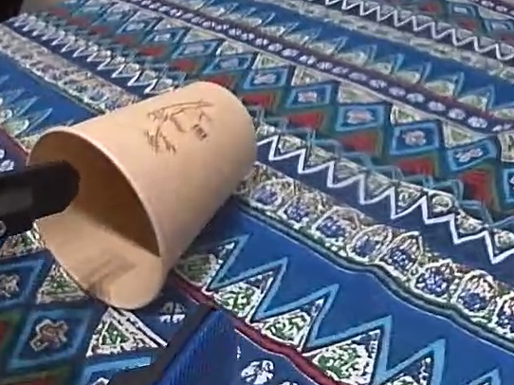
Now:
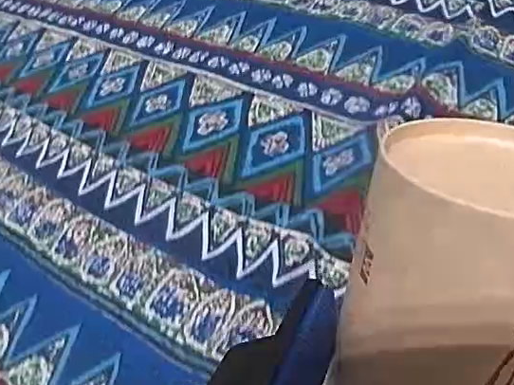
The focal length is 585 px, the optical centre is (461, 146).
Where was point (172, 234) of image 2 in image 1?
[332, 184]
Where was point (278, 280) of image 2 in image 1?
[428, 220]
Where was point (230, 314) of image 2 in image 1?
[388, 240]
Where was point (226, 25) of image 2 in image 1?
[360, 51]
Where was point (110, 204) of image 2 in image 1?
[274, 158]
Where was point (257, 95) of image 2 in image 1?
[395, 104]
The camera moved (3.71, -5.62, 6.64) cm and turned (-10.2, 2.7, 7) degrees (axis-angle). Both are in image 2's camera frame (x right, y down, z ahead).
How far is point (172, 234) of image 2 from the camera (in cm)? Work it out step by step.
Match in image 1: (332, 184)
Lens distortion: too large to triangulate
Depth ~ 20.4 cm
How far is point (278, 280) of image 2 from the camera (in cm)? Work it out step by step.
Match in image 1: (428, 220)
Lens distortion: too large to triangulate
Depth ~ 19.4 cm
